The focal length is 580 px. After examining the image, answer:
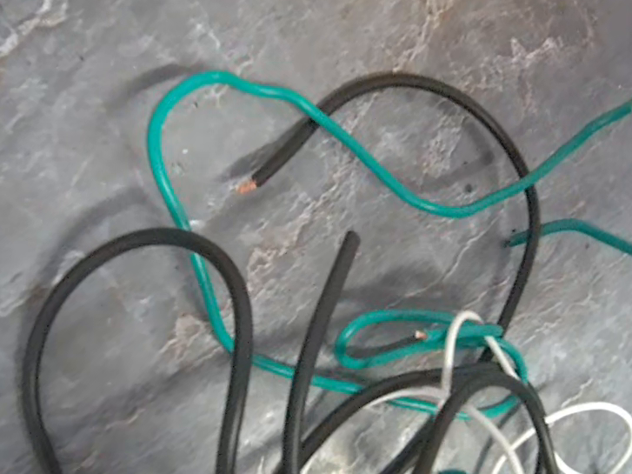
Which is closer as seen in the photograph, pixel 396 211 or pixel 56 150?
pixel 56 150

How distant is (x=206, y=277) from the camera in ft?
0.438

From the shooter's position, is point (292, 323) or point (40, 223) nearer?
point (40, 223)

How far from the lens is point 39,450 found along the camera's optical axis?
11.5cm

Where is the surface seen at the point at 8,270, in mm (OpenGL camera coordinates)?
(-64, -7, -120)

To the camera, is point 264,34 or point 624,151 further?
point 624,151

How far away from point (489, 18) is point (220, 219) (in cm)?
10.1

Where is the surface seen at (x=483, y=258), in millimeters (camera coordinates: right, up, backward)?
(48, -7, -171)

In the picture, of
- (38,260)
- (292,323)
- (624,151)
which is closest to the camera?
(38,260)

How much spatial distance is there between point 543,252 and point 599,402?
4.8 centimetres

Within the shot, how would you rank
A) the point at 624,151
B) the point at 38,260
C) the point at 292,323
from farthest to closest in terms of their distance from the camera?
the point at 624,151, the point at 292,323, the point at 38,260

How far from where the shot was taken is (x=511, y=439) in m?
0.167

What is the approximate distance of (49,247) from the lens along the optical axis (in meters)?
0.124

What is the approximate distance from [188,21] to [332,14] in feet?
0.126

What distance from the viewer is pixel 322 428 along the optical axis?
0.122 metres

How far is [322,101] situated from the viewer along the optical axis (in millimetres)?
156

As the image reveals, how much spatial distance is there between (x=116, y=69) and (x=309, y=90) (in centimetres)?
4.7

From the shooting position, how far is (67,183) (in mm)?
128

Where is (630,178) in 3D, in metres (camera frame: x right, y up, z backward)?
(0.104, 0.017, -0.201)

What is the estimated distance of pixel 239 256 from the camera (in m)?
0.141

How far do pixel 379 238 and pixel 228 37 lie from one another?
0.059 m

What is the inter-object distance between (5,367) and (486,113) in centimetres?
13.8

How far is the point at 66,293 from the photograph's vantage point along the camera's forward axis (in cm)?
11.6
